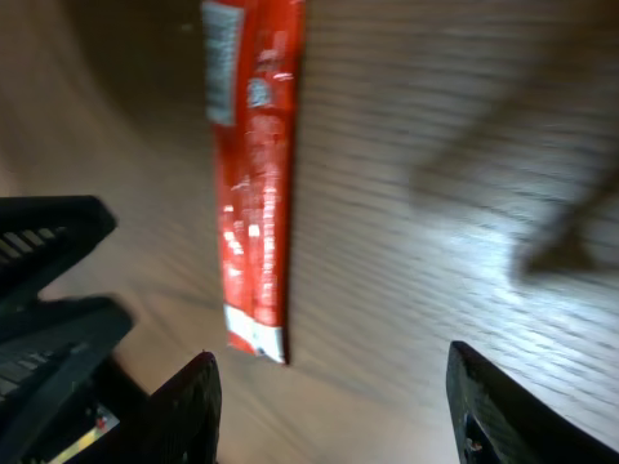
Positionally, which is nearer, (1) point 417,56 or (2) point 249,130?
(1) point 417,56

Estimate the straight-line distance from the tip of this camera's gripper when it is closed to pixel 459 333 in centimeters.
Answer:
4.7

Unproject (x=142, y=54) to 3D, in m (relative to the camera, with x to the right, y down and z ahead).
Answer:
(-0.063, -0.067, 0.159)

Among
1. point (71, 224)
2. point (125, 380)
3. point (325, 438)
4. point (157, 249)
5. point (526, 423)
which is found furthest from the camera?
point (125, 380)

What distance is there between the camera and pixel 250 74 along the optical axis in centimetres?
12.3

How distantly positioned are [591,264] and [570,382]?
34 millimetres

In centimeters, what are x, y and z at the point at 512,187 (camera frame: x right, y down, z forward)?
(4.5, -1.0, 9.1)

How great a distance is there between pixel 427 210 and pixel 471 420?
50 mm

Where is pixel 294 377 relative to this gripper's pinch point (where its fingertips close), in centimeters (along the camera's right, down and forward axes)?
(-0.9, 3.2, 9.7)

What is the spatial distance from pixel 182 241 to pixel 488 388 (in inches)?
6.44

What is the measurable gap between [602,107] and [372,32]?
5.1 centimetres

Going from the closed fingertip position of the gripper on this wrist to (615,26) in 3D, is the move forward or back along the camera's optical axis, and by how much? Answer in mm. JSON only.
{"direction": "back", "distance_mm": 27}

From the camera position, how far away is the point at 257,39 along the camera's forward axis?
117mm

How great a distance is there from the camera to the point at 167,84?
0.157m

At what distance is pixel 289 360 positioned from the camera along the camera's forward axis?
18.8 centimetres

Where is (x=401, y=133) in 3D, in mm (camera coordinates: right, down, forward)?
(23, -24, 103)

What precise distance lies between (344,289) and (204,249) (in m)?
0.080

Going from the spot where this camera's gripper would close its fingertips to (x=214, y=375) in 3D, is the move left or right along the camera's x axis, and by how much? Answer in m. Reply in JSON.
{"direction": "left", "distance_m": 0.024}

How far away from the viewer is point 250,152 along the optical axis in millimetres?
138

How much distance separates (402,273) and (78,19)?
17.0 centimetres

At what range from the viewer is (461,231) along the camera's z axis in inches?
4.08

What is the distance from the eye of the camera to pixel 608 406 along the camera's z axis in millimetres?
99

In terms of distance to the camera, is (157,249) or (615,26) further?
(157,249)

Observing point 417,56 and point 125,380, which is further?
point 125,380

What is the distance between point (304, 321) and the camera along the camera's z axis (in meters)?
0.166

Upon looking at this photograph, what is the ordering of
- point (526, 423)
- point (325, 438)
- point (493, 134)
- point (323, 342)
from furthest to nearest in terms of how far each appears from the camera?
point (325, 438)
point (323, 342)
point (493, 134)
point (526, 423)

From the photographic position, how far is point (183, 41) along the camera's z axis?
14.1cm
